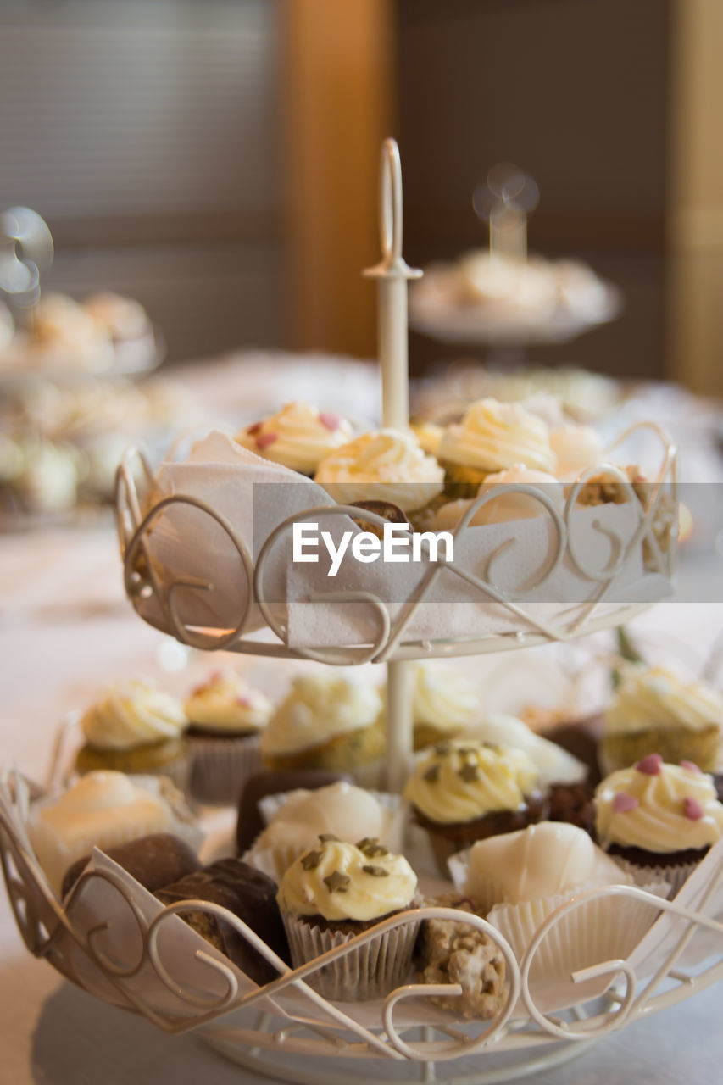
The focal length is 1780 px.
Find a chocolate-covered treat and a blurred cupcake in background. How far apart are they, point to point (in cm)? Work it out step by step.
Chocolate-covered treat: at (144, 860), depth ≈ 53.5 cm
Blurred cupcake in background: at (472, 794), depth ≈ 56.9 cm
Gap across the image ≈ 10.2 cm
Depth gap = 56.9 - 53.5 = 3.4 cm
Straight-line distance = √(gap across the image² + depth gap²) = √(10.2² + 3.4²) = 10.8 cm
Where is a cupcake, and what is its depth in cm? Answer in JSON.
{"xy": [547, 887], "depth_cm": 51.6}
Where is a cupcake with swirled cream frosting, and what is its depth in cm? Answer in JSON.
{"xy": [347, 913], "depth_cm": 49.5}
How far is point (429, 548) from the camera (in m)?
0.478
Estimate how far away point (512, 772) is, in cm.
57.6
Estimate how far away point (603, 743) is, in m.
0.638
